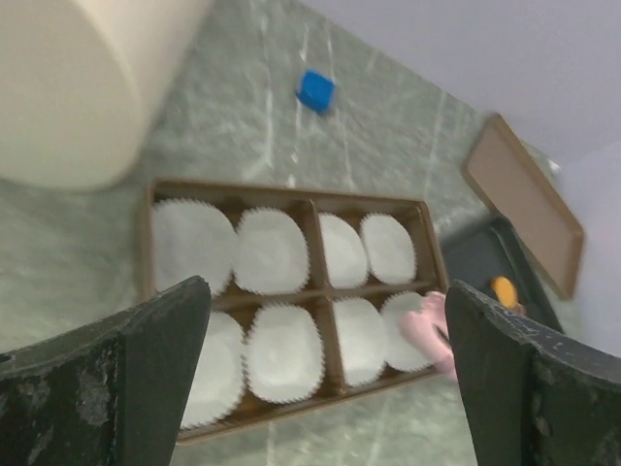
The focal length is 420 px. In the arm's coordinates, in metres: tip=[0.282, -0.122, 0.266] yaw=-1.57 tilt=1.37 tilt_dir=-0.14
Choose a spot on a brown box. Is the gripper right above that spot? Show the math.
Brown box: at (234, 198)
Spot straight below the gripper: (150, 362)
Offset right in the image ≈ 0.035 m
Offset up in the image ≈ 0.144 m
Image right, in the arm's axes = (cos(yaw), sin(yaw)) = (cos(-1.57), sin(-1.57)) = (0.001, -1.000)
Image up, in the arm's axes = (-sin(yaw), cos(yaw)) = (1.000, 0.001)
Move = offset right × image right + offset up × image up = 0.035 × (0.001, -1.000) + 0.144 × (1.000, 0.001) = (0.144, -0.035) m
Goal = tip + move = (0.282, -0.122) + (0.144, -0.035) = (0.426, -0.157) m
Length of the move = √(0.144² + (-0.035)²) = 0.148 m
Lined up (within 0.02 m)? 0.148 ≥ 0.02, so no
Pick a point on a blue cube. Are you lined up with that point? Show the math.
Blue cube: at (314, 92)
Spot straight below the gripper: (150, 362)
Offset right in the image ≈ 0.117 m
Offset up in the image ≈ 0.324 m
Image right, in the arm's axes = (cos(yaw), sin(yaw)) = (cos(-1.57), sin(-1.57)) = (0.001, -1.000)
Image up, in the arm's axes = (-sin(yaw), cos(yaw)) = (1.000, 0.001)
Move = offset right × image right + offset up × image up = 0.117 × (0.001, -1.000) + 0.324 × (1.000, 0.001) = (0.324, -0.117) m
Goal = tip + move = (0.282, -0.122) + (0.324, -0.117) = (0.606, -0.239) m
Length of the move = √(0.324² + (-0.117)²) = 0.344 m
Lined up (within 0.02 m)? 0.344 ≥ 0.02, so no
